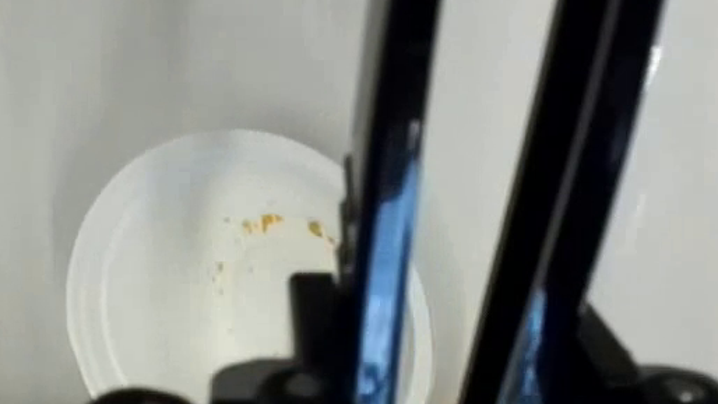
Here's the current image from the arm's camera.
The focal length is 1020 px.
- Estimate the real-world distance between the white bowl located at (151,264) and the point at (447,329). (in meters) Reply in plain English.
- The segment joining the white bowl located at (151,264) and the point at (447,329) has a length of 0.129 meters.
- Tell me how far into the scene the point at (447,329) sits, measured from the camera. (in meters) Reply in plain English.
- Along the camera's viewing axis, the point at (447,329) is 0.425 meters out.
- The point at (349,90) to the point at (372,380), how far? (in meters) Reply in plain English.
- The distance from the point at (349,90) to the point at (372,380) is 0.286 meters.
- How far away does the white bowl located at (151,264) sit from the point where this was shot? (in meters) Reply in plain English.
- The picture puts the white bowl located at (151,264) at a depth of 0.436 meters.
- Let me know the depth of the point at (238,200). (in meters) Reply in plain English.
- The camera's distance to the point at (238,200) comes out to 0.437 meters.
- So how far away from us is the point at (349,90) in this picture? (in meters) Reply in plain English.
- The distance from the camera to the point at (349,90) is 0.422 meters.
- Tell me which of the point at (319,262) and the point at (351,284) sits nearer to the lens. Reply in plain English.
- Of the two, the point at (319,262) and the point at (351,284), the one nearest the camera is the point at (351,284).
